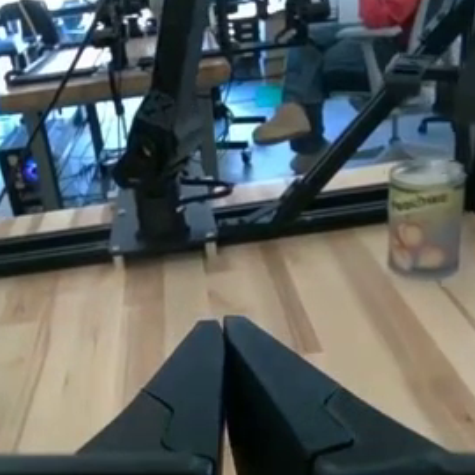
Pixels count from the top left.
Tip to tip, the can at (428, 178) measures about 113 mm.
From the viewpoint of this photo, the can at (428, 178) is 515 mm away.
